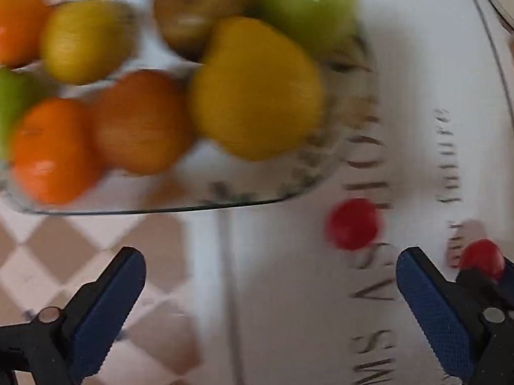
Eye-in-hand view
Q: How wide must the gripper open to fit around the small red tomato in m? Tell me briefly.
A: 0.031 metres
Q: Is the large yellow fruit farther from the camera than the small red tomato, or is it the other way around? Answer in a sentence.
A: The small red tomato, it's more distant.
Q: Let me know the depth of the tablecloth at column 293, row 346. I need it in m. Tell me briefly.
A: Roughly 0.167 metres from the viewpoint.
